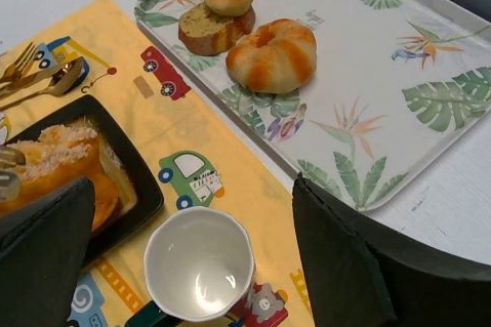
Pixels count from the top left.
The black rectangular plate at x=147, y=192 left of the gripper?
yep
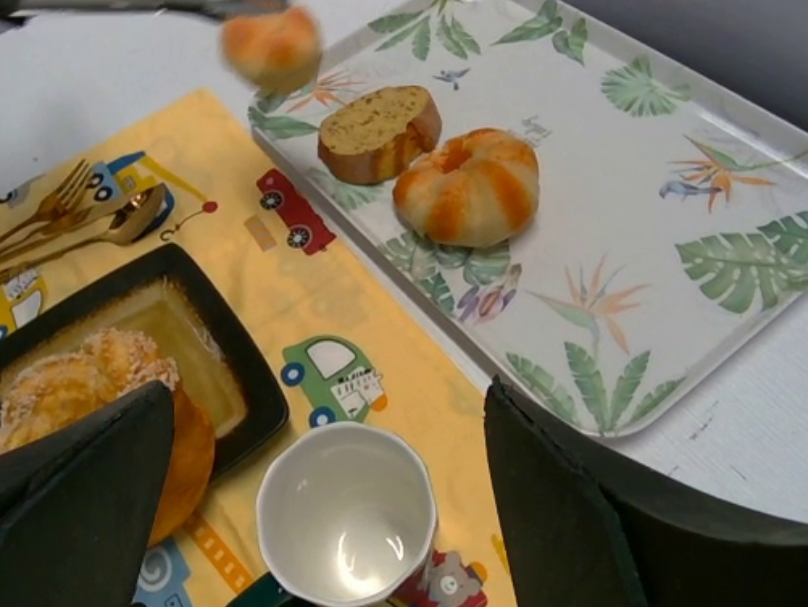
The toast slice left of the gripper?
nope
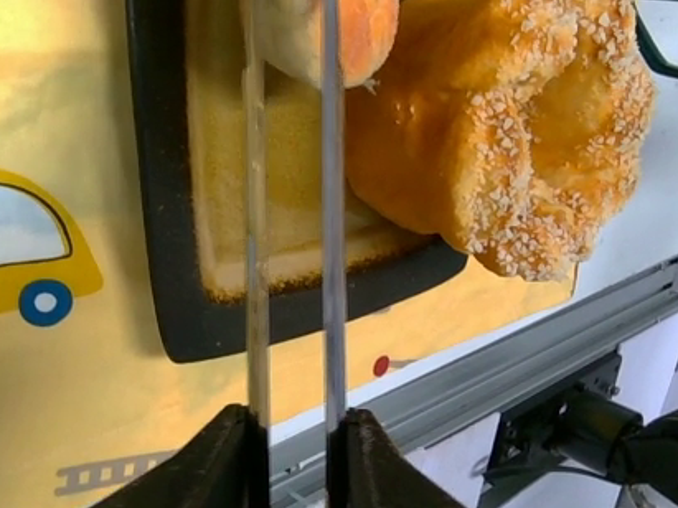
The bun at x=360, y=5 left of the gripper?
nope
